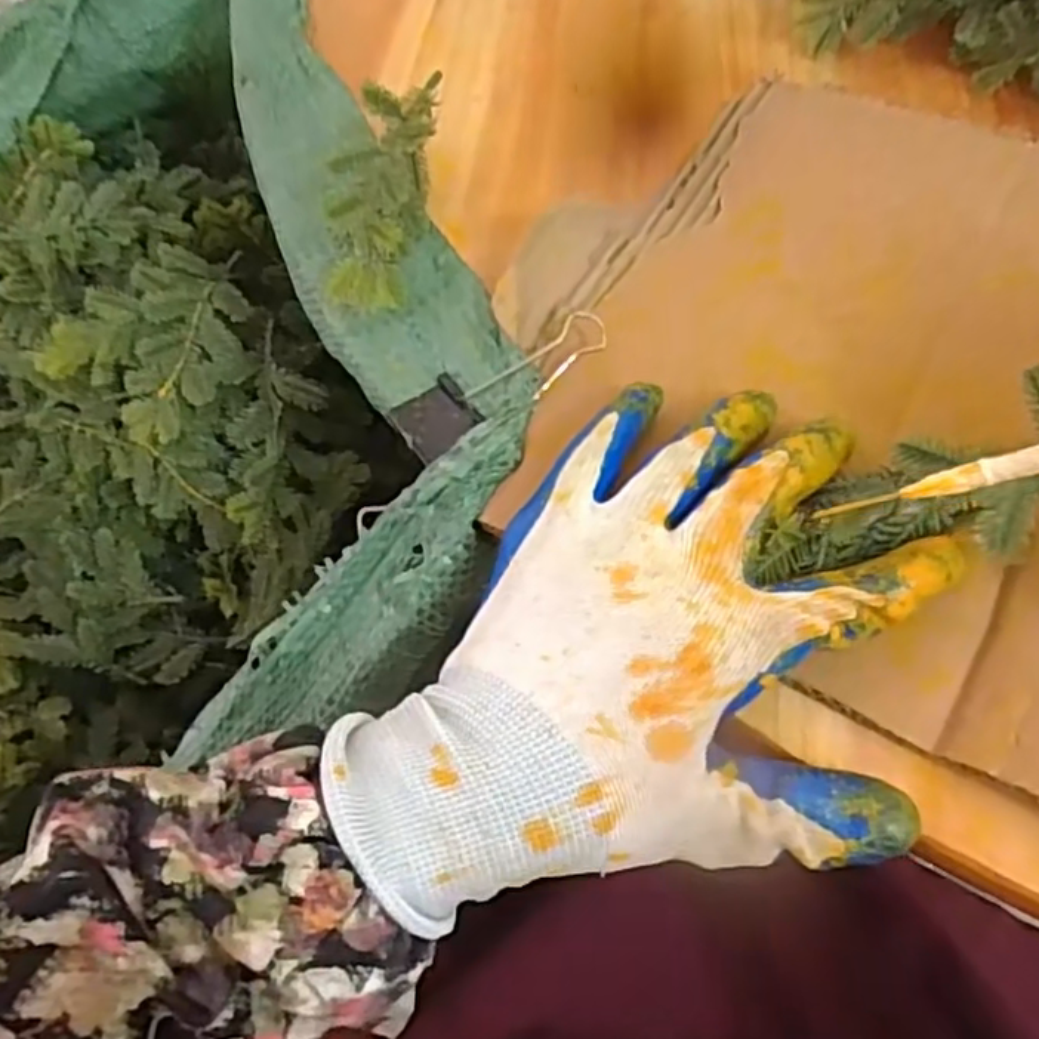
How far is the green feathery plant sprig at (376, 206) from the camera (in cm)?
36.9
